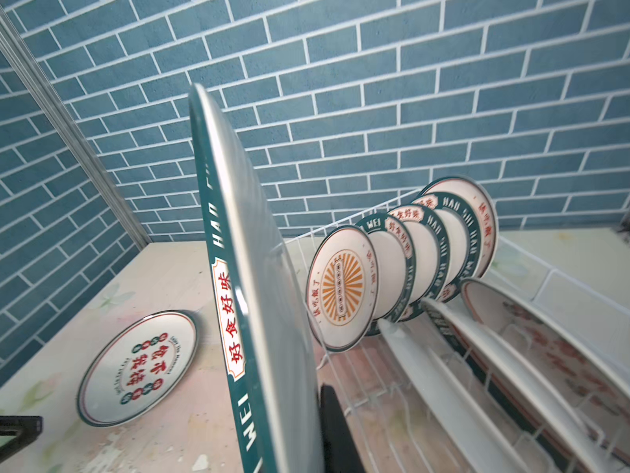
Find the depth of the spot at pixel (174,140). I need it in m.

Roughly 0.641 m

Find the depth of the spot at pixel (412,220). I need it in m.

Roughly 0.430 m

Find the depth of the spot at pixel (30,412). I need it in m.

Roughly 0.434 m

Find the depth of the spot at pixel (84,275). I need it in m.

Roughly 0.686 m

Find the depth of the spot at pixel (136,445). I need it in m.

Roughly 0.361 m

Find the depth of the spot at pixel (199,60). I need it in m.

Roughly 0.529 m

